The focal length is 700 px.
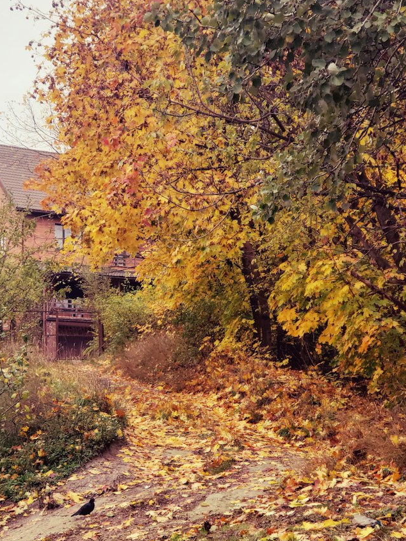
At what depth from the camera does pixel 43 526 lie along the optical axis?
8.10 m

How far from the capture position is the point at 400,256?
970 cm

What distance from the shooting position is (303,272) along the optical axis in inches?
428

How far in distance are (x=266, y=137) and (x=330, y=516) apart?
5125 mm

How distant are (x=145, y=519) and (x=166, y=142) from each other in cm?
595

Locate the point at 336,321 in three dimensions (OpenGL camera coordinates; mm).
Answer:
(1986, -759, -10491)

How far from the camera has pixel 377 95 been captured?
4640 mm

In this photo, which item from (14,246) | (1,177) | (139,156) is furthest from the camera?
(1,177)

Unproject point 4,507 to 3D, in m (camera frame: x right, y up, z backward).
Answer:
(-2.66, -3.17, -9.04)

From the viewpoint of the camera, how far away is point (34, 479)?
954 cm

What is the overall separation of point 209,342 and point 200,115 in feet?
33.9

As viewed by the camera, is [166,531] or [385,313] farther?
[385,313]

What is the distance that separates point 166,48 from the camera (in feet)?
33.2

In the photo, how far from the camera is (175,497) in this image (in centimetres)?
823

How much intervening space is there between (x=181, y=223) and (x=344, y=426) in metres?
4.05

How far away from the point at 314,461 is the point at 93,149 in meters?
7.57

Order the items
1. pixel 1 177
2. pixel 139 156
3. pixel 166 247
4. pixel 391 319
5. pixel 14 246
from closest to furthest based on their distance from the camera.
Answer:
1. pixel 391 319
2. pixel 139 156
3. pixel 166 247
4. pixel 14 246
5. pixel 1 177

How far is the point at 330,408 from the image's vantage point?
12571mm

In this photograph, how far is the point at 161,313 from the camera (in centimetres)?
1968

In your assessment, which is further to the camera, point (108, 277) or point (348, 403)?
point (108, 277)

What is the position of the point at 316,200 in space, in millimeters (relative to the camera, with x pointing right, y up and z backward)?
(1210, 748, -7575)

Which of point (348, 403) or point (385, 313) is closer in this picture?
point (385, 313)

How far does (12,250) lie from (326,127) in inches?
733
